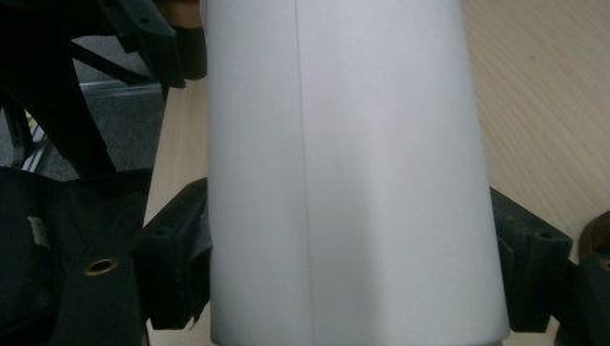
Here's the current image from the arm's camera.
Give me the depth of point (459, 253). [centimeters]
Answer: 6.1 cm
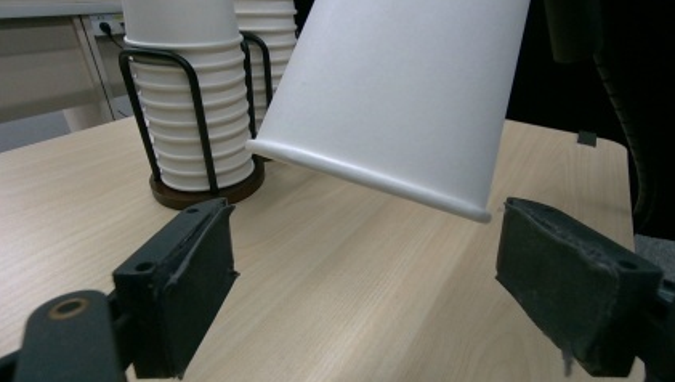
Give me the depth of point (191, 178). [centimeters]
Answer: 29.4 cm
